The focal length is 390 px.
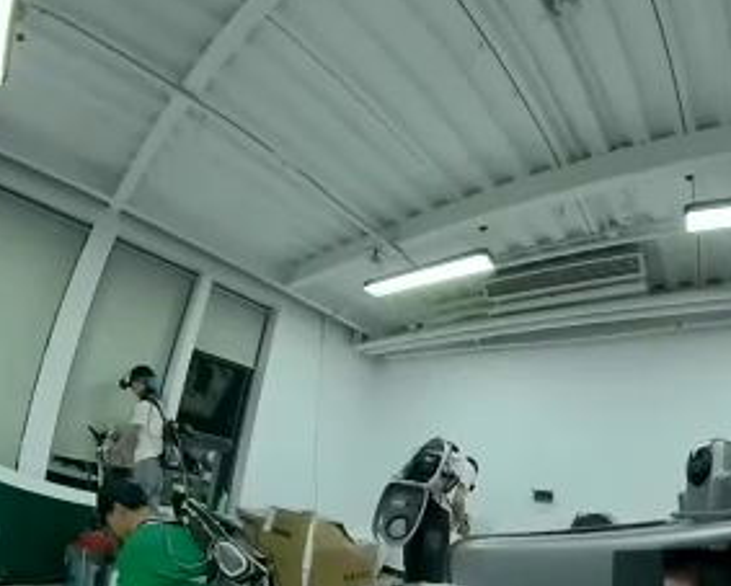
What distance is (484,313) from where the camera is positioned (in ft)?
12.203

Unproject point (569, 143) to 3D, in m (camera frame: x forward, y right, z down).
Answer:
(2.135, 1.153, -0.918)

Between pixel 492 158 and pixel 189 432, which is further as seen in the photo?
pixel 189 432

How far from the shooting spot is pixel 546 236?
9.460 feet

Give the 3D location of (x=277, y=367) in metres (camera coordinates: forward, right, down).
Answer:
(3.908, -0.907, 0.744)

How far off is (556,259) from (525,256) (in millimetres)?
242

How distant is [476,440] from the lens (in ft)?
11.556

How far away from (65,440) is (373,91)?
3319mm

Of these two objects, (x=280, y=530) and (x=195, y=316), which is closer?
(x=280, y=530)

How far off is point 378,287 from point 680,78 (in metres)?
2.532

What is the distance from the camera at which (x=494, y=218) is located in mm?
2563

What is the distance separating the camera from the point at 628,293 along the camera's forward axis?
2788mm

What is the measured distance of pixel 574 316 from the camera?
3.038 metres

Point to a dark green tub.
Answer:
[14, 512]

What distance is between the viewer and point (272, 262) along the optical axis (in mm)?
3948

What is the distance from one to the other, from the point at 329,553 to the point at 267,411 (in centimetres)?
162.0

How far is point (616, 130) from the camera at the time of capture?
1.964 meters
